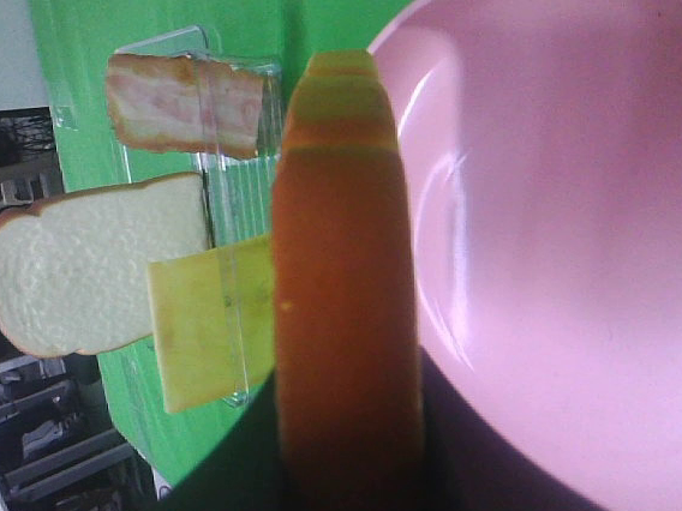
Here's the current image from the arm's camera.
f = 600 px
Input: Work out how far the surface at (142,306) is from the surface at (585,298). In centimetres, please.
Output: Straight-line distance, the surface at (142,306) to the surface at (585,298): 27.2 cm.
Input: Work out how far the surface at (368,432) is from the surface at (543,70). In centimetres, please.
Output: Straight-line distance, the surface at (368,432) to the surface at (543,70): 15.2 cm.
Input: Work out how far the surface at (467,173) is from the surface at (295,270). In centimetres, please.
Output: Straight-line distance, the surface at (467,173) to the surface at (295,270): 15.6 cm.
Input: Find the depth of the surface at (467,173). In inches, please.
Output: The surface at (467,173) is at a depth of 8.6 in.
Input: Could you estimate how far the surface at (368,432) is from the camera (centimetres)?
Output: Looking through the camera, the surface at (368,432) is about 7.7 cm away.
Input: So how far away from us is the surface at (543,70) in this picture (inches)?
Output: The surface at (543,70) lies at roughly 7.5 in from the camera.
